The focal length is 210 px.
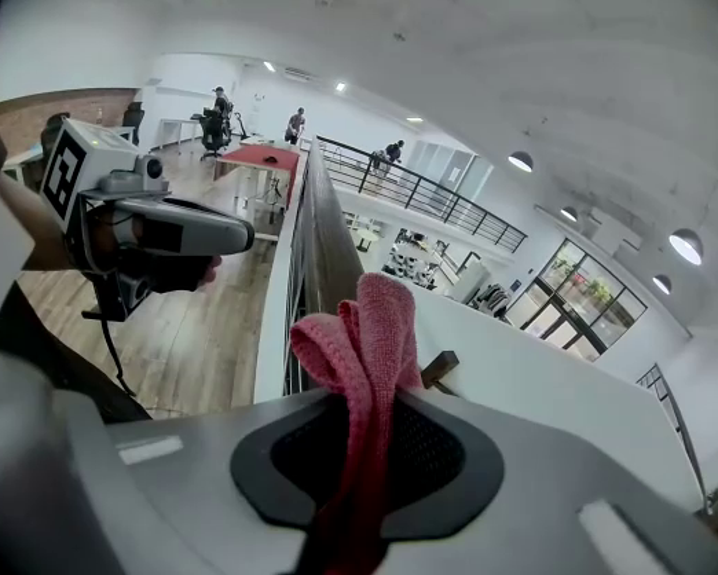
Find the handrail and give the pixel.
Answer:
(326,223)

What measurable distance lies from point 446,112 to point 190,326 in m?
4.880

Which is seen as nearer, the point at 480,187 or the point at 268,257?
the point at 268,257

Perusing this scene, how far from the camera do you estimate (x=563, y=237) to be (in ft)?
13.899

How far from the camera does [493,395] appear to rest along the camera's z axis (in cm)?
114.0

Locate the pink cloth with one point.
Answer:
[366,354]

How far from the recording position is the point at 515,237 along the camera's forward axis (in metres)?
5.330

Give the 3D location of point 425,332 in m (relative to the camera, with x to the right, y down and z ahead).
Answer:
(0.662, 0.450, 1.965)

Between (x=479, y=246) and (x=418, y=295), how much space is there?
14.128 ft

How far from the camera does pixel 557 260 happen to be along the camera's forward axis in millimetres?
4484

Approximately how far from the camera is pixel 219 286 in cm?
127.4

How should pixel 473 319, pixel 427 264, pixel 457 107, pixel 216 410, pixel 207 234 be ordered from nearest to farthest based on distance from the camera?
pixel 207 234 < pixel 216 410 < pixel 473 319 < pixel 457 107 < pixel 427 264

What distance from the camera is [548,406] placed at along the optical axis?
78.8 cm

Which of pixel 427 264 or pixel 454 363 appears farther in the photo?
pixel 427 264

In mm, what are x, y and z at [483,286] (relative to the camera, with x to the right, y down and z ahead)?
(4503, -20, 6702)

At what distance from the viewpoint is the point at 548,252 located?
467.5 cm

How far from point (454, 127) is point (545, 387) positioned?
184.62 inches

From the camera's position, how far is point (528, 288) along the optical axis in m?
5.301

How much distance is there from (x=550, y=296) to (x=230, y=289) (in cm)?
725.7
